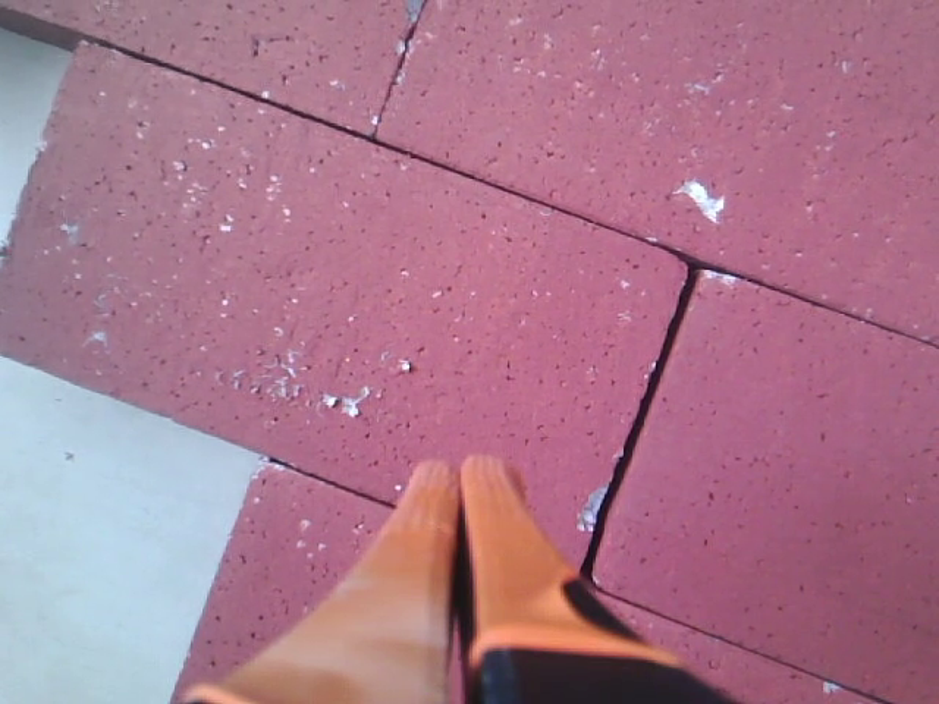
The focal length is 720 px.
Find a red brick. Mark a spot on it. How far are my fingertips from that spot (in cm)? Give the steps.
Where the fingertips would meet: at (465, 513), depth ≈ 12.0 cm
Red brick: at (203, 299), depth ≈ 26.4 cm
Forward = object depth − fingertip depth = 26.4 − 12.0 = 14.4 cm
Right of the fingertips ≈ -9.6 cm
Down from the fingertips ≈ -4.0 cm
Total distance = √(forward² + right² + down²) = √(14.4² + (-9.6)² + (-4.0)²) = 17.8 cm
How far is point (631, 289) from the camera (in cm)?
25.7
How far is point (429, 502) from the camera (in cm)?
9.8
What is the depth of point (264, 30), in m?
0.266
